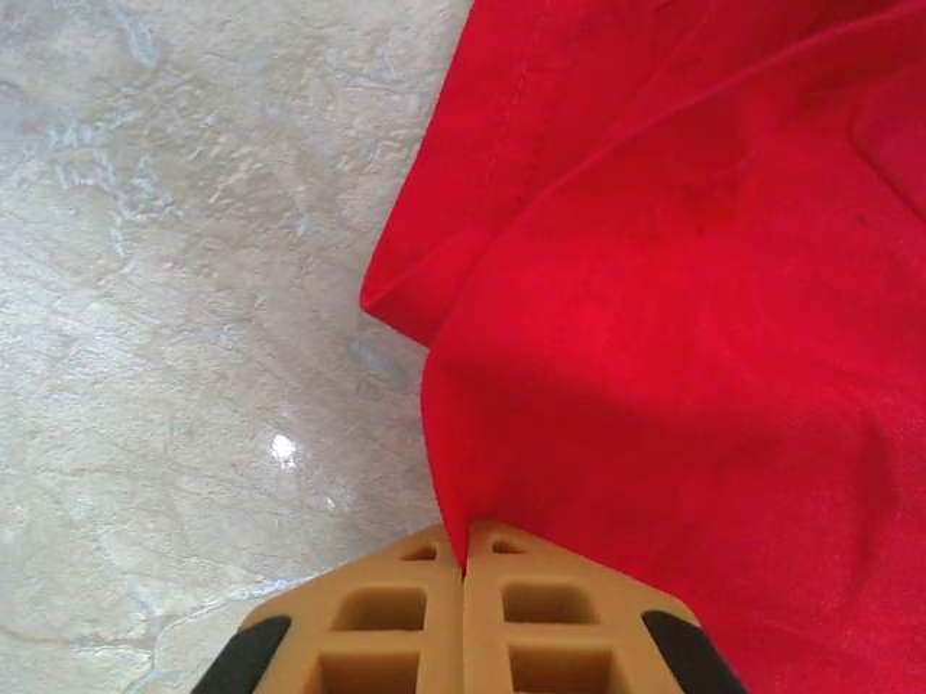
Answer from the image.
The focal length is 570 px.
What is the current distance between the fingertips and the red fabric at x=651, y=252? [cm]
6.1 cm

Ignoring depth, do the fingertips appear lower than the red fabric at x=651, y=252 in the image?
yes

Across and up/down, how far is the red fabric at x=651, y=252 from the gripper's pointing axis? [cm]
3.4 cm to the right; 4.2 cm up

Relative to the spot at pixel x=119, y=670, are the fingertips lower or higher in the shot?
higher

